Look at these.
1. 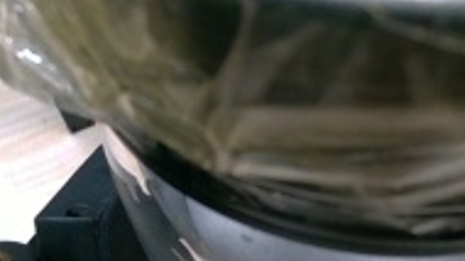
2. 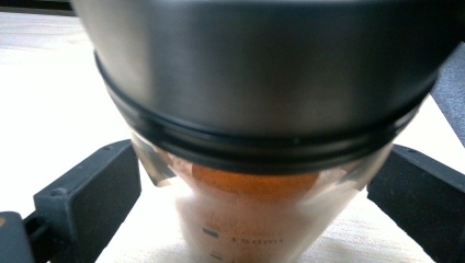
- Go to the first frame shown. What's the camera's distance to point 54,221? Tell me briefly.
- About 75 mm.
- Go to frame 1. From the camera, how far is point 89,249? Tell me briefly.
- I'd say 75 mm.
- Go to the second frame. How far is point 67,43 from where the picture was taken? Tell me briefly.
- The camera is 271 mm from point 67,43.
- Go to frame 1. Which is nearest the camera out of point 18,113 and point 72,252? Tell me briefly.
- Point 72,252 is closest.
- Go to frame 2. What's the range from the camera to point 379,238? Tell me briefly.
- It's roughly 142 mm from the lens.
